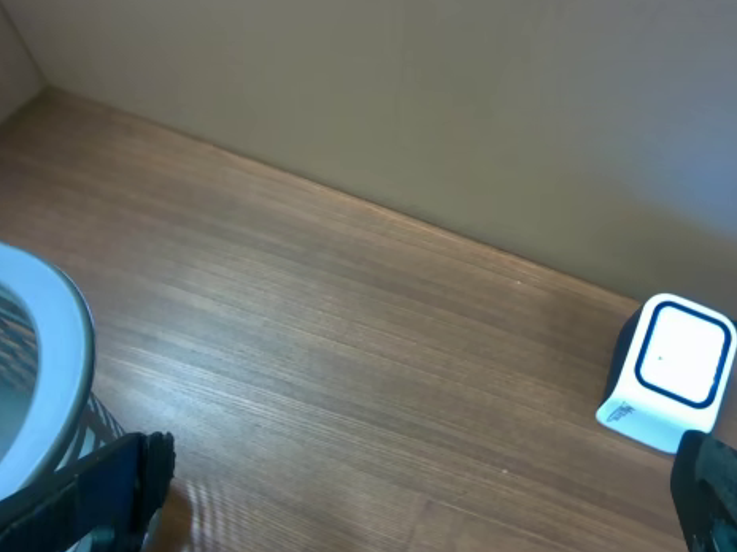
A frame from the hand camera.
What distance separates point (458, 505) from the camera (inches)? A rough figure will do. 17 in
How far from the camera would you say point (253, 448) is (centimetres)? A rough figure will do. 47 cm
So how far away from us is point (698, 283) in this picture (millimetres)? 502 mm
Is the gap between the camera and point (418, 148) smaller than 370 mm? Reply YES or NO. NO
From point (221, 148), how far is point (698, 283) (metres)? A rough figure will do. 0.57 m
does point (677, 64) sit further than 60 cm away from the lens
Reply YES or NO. NO
